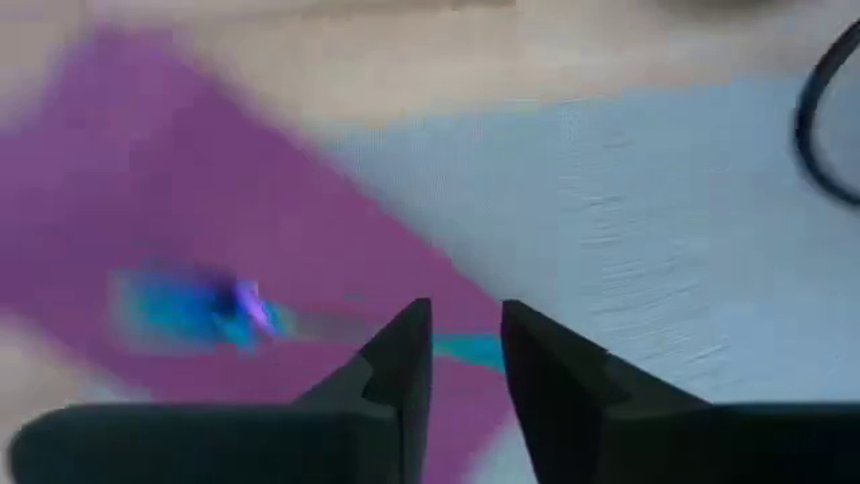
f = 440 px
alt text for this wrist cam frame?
Gripper over a purple cloth, blurry
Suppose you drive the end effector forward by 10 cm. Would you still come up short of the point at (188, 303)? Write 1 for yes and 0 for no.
0
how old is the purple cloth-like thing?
Can't tell its age from a photo.
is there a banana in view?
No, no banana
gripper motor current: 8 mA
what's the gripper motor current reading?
8 mA
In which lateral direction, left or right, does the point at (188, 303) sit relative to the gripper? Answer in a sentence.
To bring the tool in line with the point at (188, 303), nudge it left.
